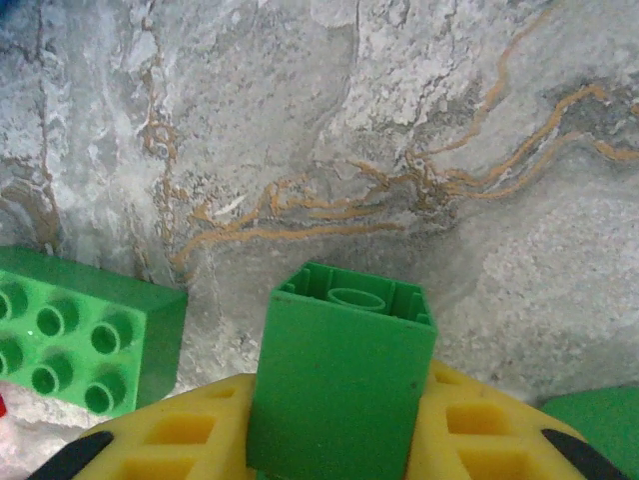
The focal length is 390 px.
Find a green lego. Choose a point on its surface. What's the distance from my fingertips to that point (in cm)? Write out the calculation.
Where the fingertips would meet: pixel (325, 388), depth ≈ 9.3 cm
Green lego: pixel (92, 335), depth ≈ 9.5 cm
Forward = object depth - fingertip depth = 9.5 - 9.3 = 0.2 cm
Right of the fingertips ≈ -5.7 cm
Down from the fingertips ≈ -1.2 cm
Total distance = sqrt(forward^2 + right^2 + down^2) = sqrt(0.2^2 + (-5.7)^2 + (-1.2)^2) = 5.8 cm
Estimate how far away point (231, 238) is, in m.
0.109
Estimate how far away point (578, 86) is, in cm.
8.7
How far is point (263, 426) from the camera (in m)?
0.074
